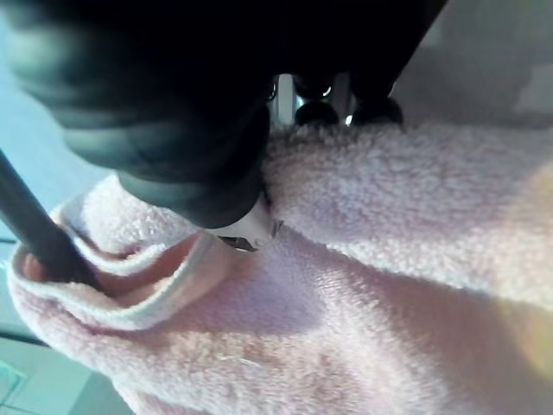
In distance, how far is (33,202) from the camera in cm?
11.0

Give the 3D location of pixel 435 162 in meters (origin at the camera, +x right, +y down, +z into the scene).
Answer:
(0.070, -0.023, 0.109)

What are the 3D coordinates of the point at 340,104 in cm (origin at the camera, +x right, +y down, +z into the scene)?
(3.0, -4.7, 10.9)

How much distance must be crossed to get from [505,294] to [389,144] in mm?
94

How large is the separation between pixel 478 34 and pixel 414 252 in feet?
0.325

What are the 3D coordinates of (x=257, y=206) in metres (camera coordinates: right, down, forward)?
(-0.004, -0.004, 0.093)

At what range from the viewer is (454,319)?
12.6 cm

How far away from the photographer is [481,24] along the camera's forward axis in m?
0.109

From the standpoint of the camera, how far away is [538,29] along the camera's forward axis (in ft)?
0.350

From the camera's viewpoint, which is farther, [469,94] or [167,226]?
[469,94]

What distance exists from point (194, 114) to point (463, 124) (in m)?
0.145

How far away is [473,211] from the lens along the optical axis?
0.381ft

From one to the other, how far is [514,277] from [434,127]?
3.16 inches

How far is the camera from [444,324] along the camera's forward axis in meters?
0.124

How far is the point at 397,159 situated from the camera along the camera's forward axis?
108 millimetres

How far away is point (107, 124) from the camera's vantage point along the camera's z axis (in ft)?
0.142

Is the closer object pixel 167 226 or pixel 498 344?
pixel 167 226

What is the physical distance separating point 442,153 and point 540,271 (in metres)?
0.071

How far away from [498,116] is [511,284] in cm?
8.3

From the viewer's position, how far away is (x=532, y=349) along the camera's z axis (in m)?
0.128
